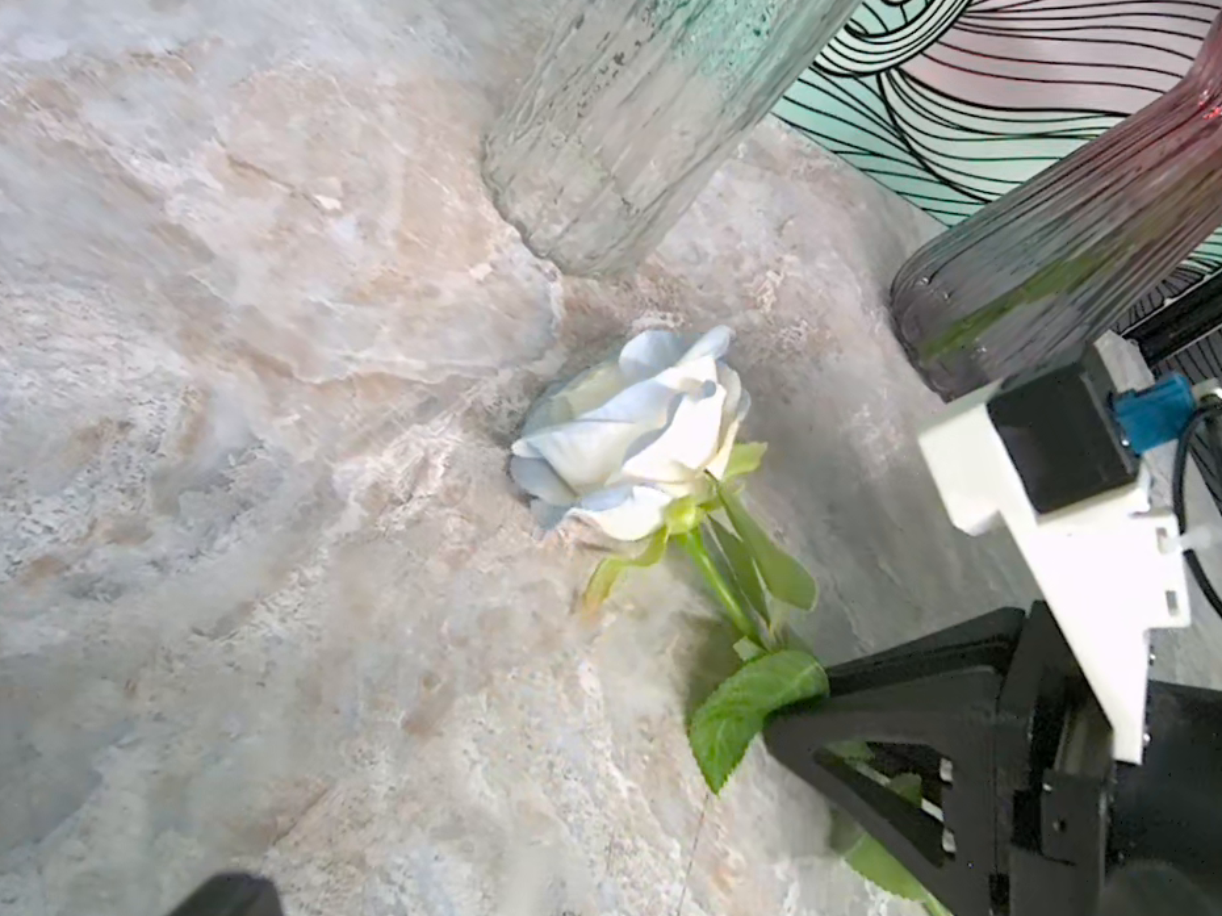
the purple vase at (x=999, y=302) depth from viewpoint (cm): 47.5
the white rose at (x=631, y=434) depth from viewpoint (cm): 26.9
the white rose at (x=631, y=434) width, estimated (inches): 1.9
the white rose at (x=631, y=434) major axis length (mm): 76
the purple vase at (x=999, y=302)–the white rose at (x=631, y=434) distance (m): 0.284
